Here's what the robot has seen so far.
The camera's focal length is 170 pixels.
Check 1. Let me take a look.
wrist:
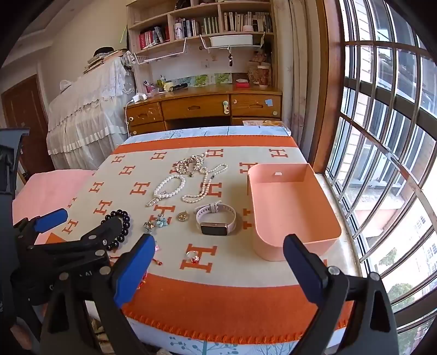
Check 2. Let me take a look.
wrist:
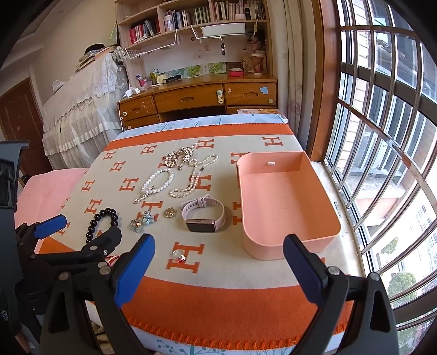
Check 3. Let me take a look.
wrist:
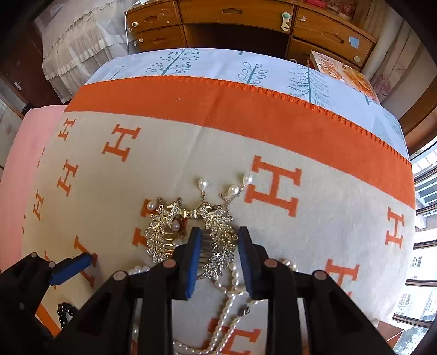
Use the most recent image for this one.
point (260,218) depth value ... 136mm
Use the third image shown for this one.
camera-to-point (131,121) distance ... 178mm
